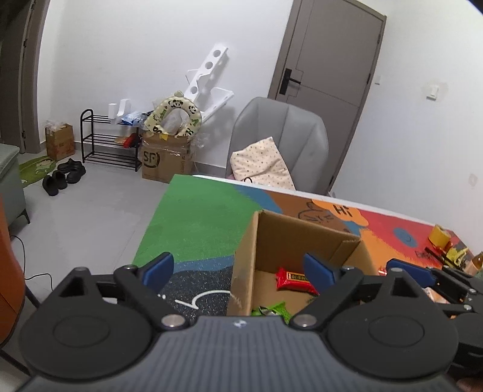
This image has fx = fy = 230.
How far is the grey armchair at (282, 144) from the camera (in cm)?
107.6
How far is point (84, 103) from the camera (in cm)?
165.9
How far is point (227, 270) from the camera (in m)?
0.312
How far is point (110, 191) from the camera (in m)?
1.561
